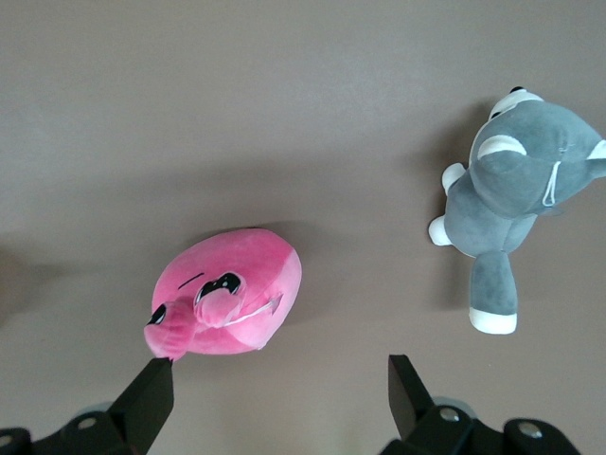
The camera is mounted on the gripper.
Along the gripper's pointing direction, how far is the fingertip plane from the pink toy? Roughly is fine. 17 centimeters
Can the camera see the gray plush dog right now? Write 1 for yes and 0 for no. 1
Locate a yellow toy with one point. no yellow toy in view
